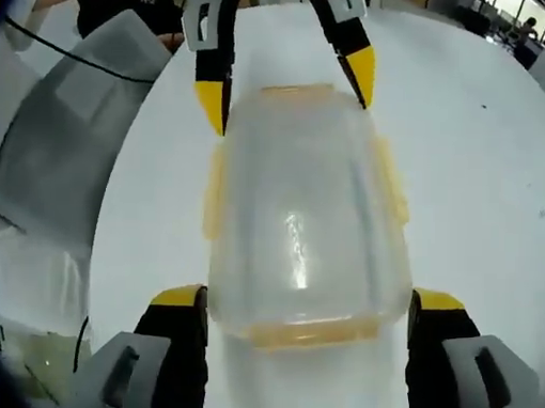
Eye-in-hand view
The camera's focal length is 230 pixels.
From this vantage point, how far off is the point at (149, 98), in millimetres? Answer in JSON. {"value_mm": 315}
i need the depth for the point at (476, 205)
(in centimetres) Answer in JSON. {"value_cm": 17.1}
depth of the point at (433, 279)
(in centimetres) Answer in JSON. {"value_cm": 15.4}
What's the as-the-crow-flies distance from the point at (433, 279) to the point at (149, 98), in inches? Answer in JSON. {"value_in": 18.1}
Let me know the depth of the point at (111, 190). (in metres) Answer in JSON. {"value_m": 0.240}
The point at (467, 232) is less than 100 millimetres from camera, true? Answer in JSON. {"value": false}
